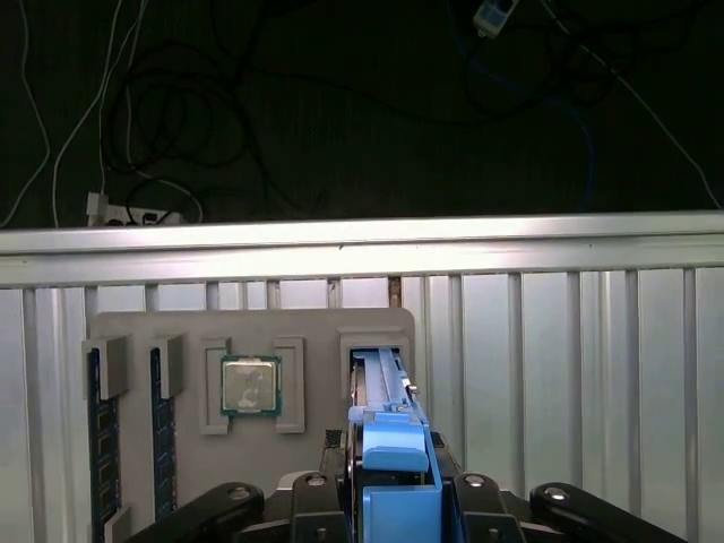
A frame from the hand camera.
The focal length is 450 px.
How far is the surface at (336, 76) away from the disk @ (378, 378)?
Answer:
Roughly 1.083m.
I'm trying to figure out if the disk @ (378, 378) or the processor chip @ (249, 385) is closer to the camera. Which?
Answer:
The disk.
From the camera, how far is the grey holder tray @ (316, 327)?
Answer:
Roughly 0.286m.
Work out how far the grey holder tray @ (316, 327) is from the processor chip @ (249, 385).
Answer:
Roughly 0.054m.
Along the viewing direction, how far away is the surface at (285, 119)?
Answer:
Roughly 1.127m.
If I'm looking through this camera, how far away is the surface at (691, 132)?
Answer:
Roughly 1.157m.
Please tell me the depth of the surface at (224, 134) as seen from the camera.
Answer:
Roughly 1.126m.
